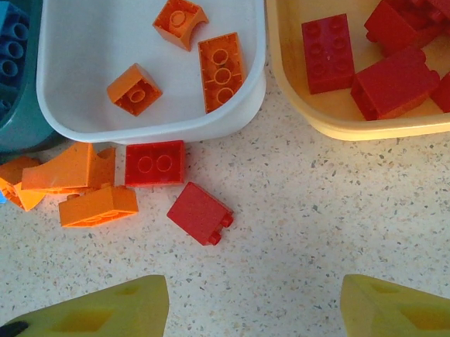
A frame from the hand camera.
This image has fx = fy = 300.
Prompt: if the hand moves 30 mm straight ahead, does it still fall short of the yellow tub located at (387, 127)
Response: Yes

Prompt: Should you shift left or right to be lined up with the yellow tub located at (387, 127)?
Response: right

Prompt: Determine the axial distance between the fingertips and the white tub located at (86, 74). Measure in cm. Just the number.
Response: 19.1

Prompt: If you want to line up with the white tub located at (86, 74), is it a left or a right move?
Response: left

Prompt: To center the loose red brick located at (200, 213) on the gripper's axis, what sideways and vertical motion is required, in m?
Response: left by 0.038, down by 0.050

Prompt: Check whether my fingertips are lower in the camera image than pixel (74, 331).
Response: No

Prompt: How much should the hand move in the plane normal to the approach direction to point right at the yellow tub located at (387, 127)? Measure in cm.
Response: right by 6.8, up by 2.8

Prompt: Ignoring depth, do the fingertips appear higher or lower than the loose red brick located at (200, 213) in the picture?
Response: Lower

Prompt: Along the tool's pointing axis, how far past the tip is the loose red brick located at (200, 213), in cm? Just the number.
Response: 11.9

